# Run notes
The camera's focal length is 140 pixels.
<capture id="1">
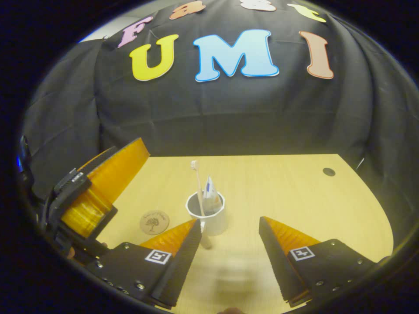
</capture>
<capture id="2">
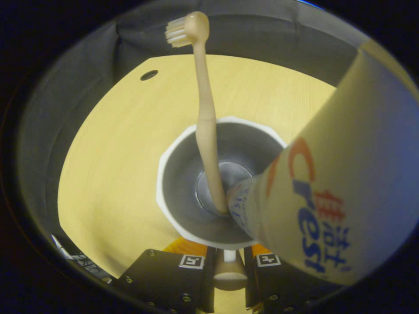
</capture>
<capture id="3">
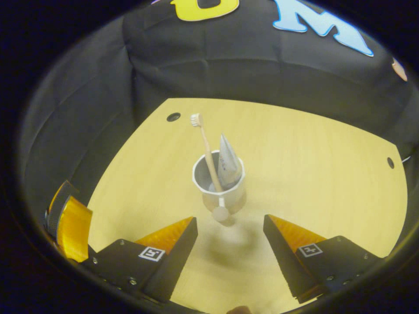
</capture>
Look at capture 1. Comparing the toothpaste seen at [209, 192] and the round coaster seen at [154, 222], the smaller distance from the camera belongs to the toothpaste.
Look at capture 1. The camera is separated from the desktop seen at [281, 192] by 343 millimeters.
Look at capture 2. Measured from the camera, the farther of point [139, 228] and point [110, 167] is point [110, 167].
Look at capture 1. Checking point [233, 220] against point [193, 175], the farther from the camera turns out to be point [193, 175].
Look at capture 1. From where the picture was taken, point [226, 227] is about 262 millimeters away.
